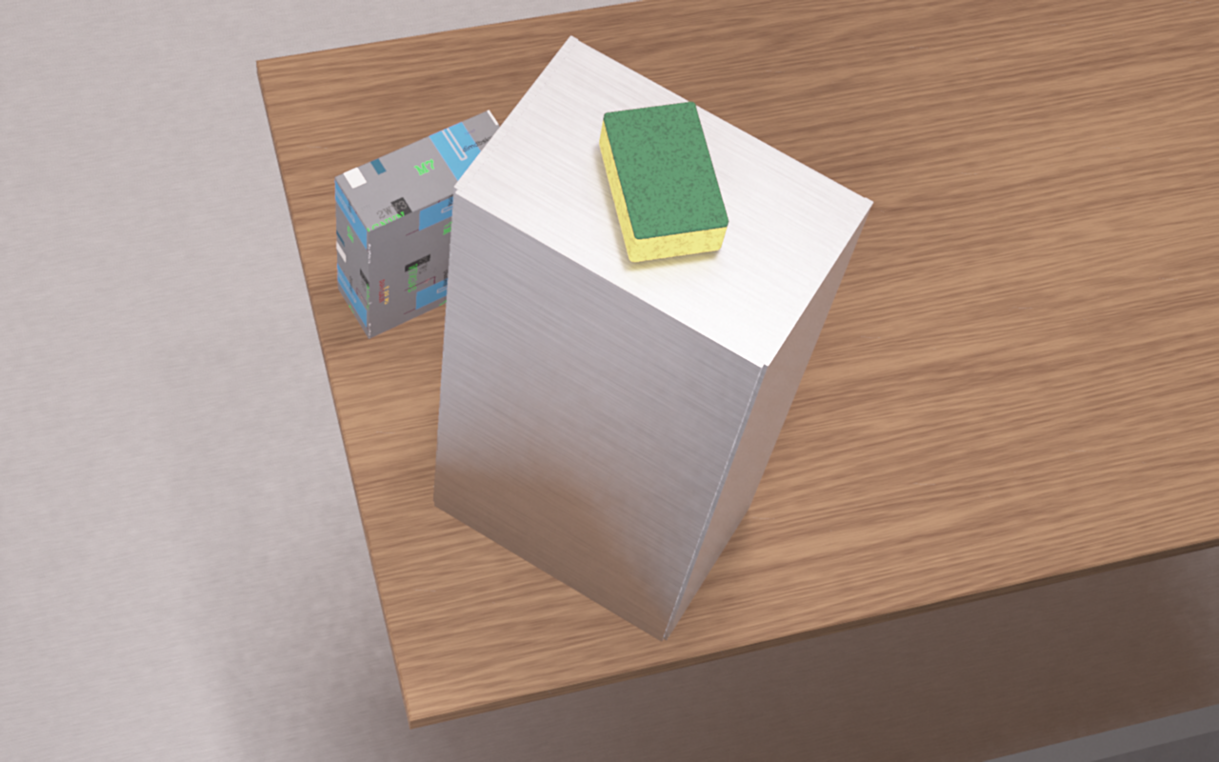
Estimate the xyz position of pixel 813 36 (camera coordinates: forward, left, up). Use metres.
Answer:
(2.313, -0.228, 0.384)

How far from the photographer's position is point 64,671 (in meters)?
2.714

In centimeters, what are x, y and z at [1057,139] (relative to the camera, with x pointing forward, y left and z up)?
(228.3, -49.4, 26.6)

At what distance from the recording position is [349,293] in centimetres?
207.3

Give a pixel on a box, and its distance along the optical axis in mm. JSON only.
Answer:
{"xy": [403, 225], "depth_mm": 1923}

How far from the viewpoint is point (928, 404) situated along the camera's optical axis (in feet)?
6.938

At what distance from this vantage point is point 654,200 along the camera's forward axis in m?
1.476

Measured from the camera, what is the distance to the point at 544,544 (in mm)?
1935

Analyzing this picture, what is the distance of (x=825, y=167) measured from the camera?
87.98 inches

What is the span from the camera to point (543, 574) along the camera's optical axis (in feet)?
6.518

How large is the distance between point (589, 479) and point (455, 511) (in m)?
0.259

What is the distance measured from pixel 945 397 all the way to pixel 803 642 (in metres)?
0.799

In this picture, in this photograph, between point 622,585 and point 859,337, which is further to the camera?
point 859,337

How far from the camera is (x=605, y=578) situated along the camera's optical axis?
192.1cm

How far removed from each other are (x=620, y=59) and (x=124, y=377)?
100.9 cm

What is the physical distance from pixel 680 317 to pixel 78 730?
1496mm

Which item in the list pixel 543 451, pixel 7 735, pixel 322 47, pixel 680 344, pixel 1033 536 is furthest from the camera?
pixel 322 47

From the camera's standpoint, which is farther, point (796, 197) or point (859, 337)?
point (859, 337)
